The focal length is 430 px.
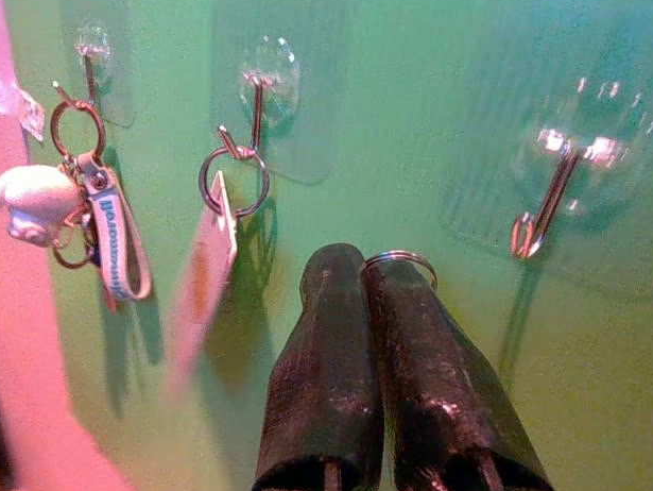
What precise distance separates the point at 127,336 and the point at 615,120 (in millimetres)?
238

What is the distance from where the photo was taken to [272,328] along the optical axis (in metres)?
0.16

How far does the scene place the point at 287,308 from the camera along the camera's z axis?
151 millimetres

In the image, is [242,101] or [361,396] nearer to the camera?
[361,396]

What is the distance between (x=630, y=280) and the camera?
8.7cm

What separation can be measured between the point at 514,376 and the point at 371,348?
5.8 centimetres

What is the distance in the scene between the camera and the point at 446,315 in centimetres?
7.4

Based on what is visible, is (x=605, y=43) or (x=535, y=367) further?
(x=535, y=367)

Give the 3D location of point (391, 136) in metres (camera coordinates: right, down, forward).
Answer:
(0.017, -0.029, 0.113)

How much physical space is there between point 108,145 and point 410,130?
15.4cm

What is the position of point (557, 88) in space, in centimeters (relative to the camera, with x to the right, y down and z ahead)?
(4.8, -3.3, 8.8)

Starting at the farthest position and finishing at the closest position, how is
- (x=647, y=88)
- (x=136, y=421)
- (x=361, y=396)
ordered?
1. (x=136, y=421)
2. (x=647, y=88)
3. (x=361, y=396)

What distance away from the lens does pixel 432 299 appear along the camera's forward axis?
78mm

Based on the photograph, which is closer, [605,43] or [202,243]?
[605,43]

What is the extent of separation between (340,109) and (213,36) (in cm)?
5.7

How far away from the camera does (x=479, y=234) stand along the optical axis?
10.4 cm

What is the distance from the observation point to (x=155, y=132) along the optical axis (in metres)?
0.18

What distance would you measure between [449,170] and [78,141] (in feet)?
0.64

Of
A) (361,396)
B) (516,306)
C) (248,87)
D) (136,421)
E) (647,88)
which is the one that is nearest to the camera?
(361,396)

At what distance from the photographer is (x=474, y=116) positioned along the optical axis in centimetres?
9.9

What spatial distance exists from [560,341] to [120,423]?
279 mm

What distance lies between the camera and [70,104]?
0.659 feet

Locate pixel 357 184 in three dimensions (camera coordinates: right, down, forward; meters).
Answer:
(0.009, -0.018, 0.124)
